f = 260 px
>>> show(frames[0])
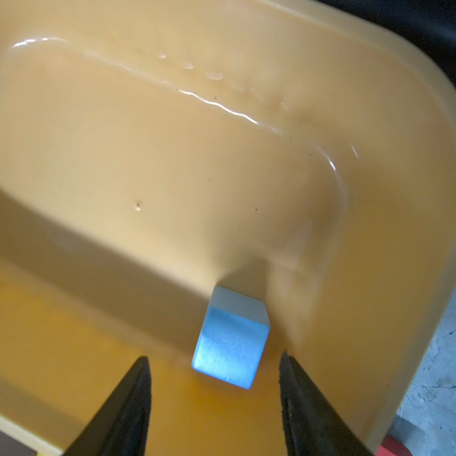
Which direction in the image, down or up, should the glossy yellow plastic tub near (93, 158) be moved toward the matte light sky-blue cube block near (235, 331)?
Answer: Down
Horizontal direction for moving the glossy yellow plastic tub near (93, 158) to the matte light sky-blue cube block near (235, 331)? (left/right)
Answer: Right
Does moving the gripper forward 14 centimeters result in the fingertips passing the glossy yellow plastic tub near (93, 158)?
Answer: Yes
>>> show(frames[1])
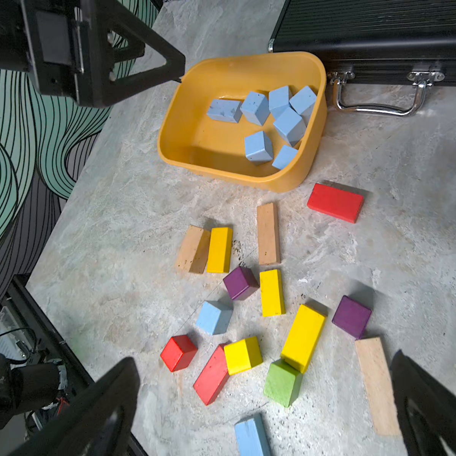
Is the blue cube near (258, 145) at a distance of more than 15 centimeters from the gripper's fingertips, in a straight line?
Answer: Yes
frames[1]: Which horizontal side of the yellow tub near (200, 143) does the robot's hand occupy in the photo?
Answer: Right
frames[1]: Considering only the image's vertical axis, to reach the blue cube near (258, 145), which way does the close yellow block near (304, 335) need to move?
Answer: Up
